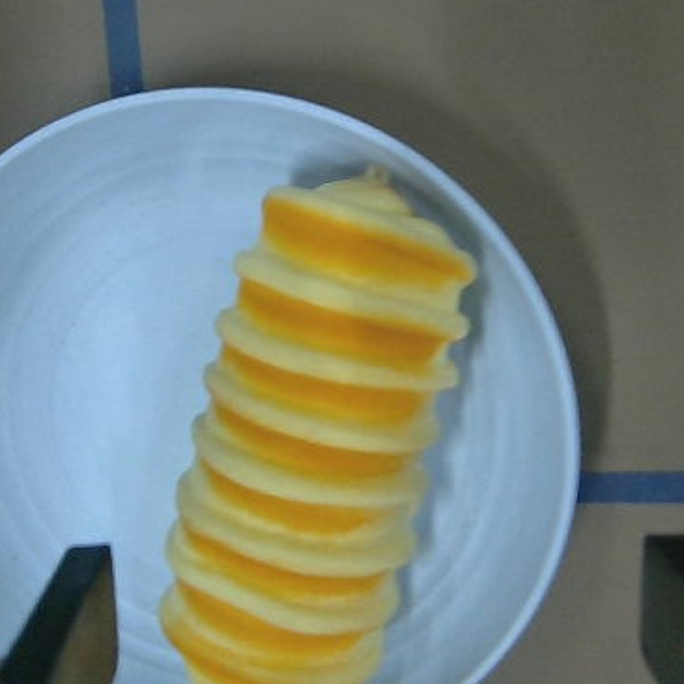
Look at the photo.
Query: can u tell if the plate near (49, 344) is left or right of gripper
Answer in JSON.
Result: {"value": "left"}
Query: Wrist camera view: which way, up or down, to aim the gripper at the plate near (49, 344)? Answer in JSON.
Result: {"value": "up"}
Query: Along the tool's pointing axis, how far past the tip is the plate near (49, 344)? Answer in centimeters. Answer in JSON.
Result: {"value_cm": 11.5}
